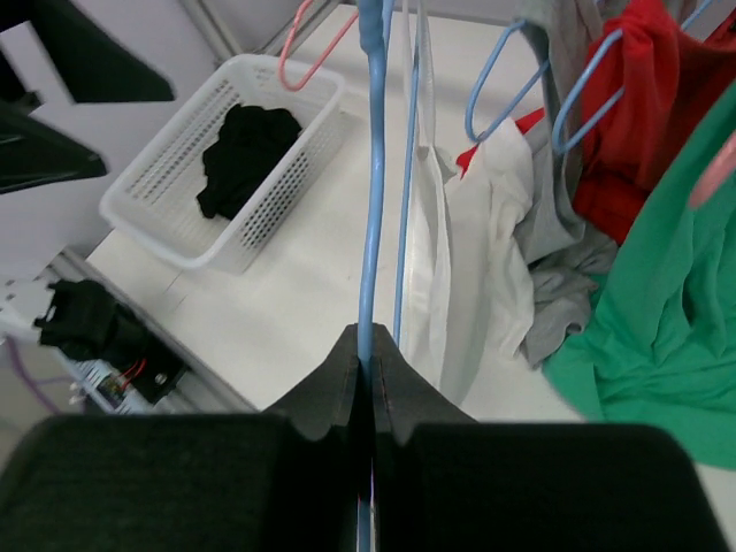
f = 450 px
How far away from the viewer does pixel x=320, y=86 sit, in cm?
Approximately 66.2 centimetres.

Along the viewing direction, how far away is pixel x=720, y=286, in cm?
34.7 centimetres, roughly.

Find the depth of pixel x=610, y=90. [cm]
It's about 26.1 centimetres away.

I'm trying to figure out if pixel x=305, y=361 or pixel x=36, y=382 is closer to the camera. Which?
That's pixel x=305, y=361.

